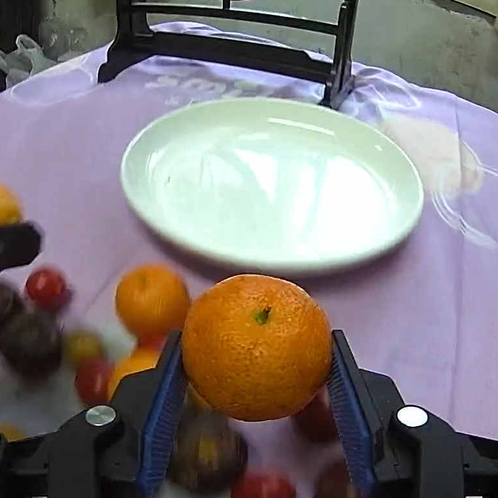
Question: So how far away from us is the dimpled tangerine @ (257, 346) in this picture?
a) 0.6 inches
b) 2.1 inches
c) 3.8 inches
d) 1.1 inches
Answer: c) 3.8 inches

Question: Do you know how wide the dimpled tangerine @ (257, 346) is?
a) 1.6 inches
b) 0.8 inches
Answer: a) 1.6 inches

